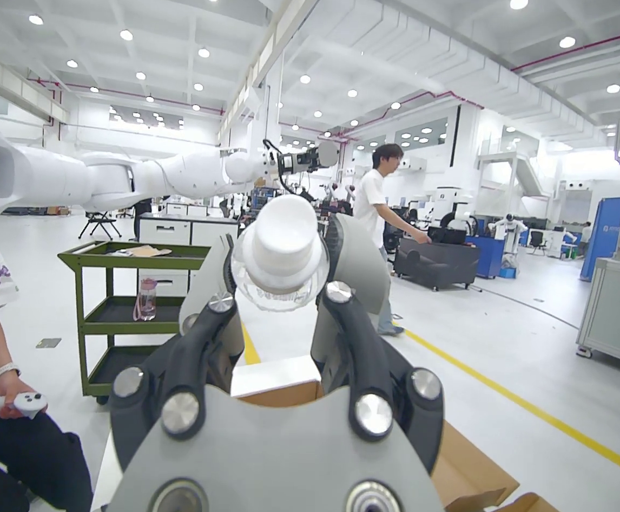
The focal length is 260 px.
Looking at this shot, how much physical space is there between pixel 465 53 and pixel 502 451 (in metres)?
4.096

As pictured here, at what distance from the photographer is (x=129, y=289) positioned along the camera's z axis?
7.701 feet

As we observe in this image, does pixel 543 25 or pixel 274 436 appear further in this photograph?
pixel 543 25

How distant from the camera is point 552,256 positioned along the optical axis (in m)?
5.157

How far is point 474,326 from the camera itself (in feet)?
7.853

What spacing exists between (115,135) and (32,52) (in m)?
2.136

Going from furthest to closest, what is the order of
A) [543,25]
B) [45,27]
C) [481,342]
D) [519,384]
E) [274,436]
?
[45,27] > [543,25] > [481,342] > [519,384] > [274,436]

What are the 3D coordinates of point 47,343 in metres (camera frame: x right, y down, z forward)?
(-1.706, 0.583, 1.508)

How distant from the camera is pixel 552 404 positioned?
1.489 metres

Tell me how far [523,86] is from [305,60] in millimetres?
3398

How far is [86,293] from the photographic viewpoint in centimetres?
215.0

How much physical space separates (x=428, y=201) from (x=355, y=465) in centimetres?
396.9

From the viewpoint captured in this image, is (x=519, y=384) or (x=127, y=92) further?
(x=127, y=92)

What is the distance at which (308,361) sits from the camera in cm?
78.4

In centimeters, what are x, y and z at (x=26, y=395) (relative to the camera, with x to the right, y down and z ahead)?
(-65.9, 33.2, 52.5)

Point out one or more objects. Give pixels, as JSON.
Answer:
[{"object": "white cap", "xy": [280, 253]}]

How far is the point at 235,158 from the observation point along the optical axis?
0.584 metres

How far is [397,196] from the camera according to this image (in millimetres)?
6284
